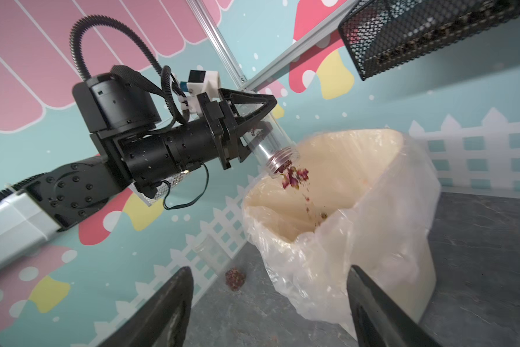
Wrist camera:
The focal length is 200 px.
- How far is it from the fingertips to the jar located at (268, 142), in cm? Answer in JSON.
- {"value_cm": 21.5}
